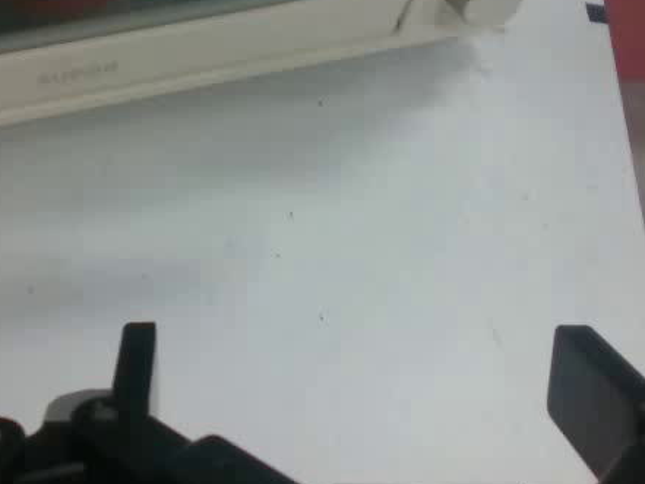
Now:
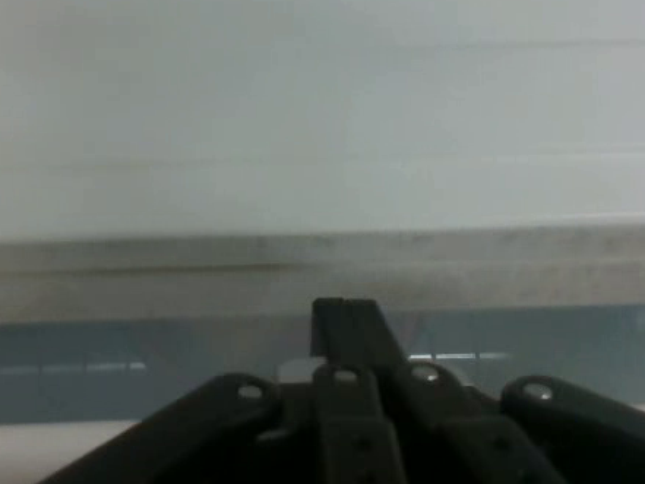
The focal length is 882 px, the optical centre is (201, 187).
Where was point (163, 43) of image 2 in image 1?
out of view
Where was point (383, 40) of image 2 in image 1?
out of view
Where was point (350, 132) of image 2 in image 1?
out of view
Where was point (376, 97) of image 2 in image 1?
out of view
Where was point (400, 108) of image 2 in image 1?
out of view
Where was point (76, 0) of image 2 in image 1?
out of view
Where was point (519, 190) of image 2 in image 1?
out of view
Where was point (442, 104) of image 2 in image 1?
out of view
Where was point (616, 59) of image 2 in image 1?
out of view
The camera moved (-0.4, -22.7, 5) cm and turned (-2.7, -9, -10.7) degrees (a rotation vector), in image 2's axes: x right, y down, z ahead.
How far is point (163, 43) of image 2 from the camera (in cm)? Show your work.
Same point in image 1: out of view, so can't triangulate
Depth by eye ≈ 24.9 cm
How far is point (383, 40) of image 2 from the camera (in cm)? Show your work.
Same point in image 1: out of view, so can't triangulate
Depth by eye ≈ 24.9 cm
